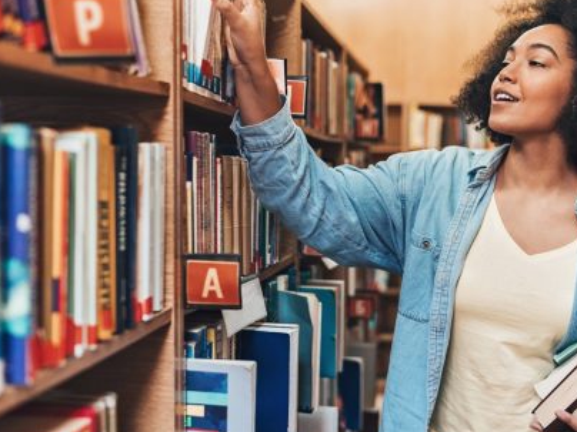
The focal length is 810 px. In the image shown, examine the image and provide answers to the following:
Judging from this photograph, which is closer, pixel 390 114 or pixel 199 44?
pixel 199 44

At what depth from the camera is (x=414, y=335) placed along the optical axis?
1544 millimetres

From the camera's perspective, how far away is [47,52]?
0.89 metres

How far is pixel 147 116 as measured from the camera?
123 centimetres

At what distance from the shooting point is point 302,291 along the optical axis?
2141 millimetres

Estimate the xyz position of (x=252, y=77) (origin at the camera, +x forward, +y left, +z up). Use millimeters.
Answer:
(1365, 61, 234)

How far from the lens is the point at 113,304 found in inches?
40.8

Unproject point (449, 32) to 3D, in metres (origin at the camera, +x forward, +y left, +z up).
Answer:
(5.30, -1.07, 1.23)

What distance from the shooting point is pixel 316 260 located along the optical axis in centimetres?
254

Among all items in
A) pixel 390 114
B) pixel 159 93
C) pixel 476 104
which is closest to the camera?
pixel 159 93

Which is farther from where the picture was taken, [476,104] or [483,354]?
[476,104]

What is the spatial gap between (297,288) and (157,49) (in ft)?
3.56

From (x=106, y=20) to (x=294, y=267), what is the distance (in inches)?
55.6

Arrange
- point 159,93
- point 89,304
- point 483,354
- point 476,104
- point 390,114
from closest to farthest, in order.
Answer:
point 89,304
point 159,93
point 483,354
point 476,104
point 390,114

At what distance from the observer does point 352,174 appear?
5.09ft

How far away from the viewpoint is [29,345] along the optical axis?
32.3 inches

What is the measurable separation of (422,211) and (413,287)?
0.15 metres

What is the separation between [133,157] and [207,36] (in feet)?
1.17

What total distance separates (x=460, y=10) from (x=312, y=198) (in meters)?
4.22

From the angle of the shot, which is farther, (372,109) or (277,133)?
(372,109)

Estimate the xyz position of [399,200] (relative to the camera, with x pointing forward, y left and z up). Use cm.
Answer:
(159, -22, 3)

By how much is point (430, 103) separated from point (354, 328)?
6.11ft

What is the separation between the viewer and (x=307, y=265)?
2.55 meters
